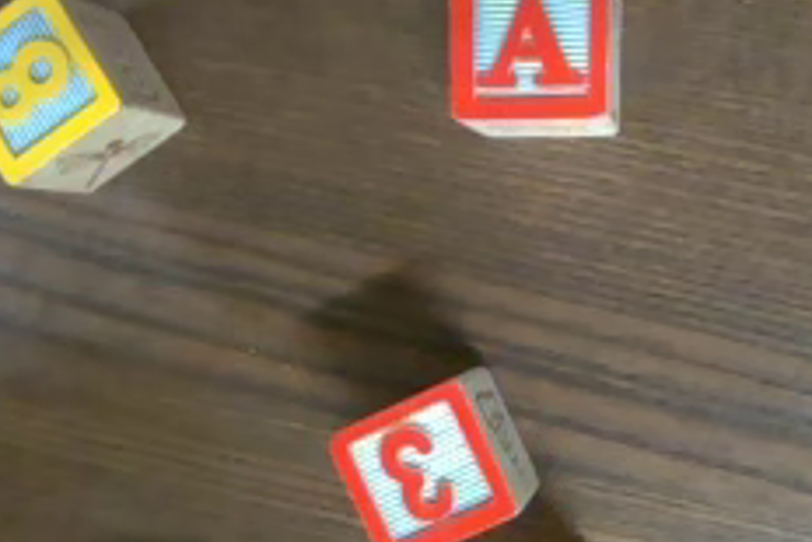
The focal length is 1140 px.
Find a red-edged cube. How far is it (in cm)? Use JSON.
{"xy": [435, 463], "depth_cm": 22.5}
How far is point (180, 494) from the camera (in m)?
0.265
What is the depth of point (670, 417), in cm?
24.9
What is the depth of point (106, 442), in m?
0.266
